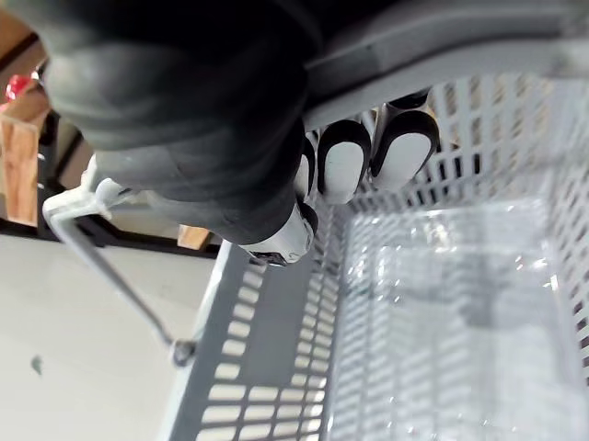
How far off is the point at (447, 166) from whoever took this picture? 259 mm
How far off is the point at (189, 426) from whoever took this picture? 157 mm
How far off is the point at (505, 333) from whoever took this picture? 246 mm
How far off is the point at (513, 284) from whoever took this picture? 256 mm
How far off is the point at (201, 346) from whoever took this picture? 167 mm
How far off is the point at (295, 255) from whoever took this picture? 113 mm
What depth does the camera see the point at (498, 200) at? 277 mm
